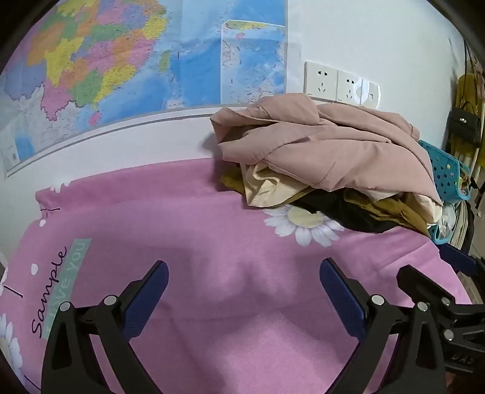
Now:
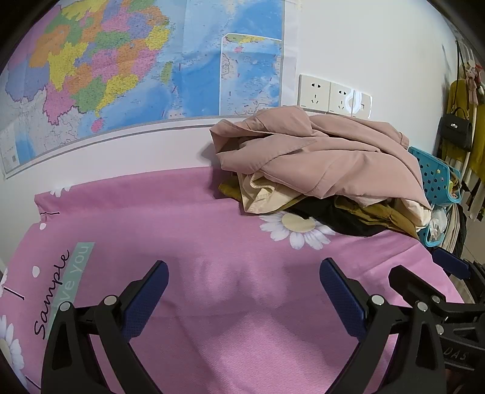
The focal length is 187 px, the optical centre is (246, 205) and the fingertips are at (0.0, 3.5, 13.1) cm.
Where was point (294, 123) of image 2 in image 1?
[300, 110]
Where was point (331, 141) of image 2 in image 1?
[339, 130]
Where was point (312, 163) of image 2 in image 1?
[320, 153]
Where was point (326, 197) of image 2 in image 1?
[334, 189]
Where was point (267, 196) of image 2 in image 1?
[271, 188]
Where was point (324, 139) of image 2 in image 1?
[333, 128]
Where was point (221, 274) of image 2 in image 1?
[221, 273]
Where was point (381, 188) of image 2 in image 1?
[393, 181]
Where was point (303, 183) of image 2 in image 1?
[310, 175]
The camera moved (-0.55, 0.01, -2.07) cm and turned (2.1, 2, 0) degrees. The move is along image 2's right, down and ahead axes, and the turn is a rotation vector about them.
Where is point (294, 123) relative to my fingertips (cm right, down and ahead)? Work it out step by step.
Match in image 1: (300, 110)
Lens distortion: too large to triangulate
Depth ≈ 28.4 cm
Right of the camera ≈ 8.1 cm
Down from the camera ≈ -13.9 cm
Offset = (right, down, depth) - fingertips = (8.1, -13.9, 28.4) - (0.0, 3.5, 13.1) = (8.1, -17.4, 15.3) cm
If I closed now, would that point be between the fingertips? no
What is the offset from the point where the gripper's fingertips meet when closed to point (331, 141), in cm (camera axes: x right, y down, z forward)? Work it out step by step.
Match in image 1: (339, 130)
Lens distortion: too large to triangulate
Depth ≈ 28.9 cm
Right of the camera ≈ 14.9 cm
Down from the camera ≈ -11.3 cm
Offset = (right, down, depth) - fingertips = (14.9, -11.3, 28.9) - (0.0, 3.5, 13.1) = (14.9, -14.8, 15.8) cm
If I closed now, would that point be between the fingertips? no
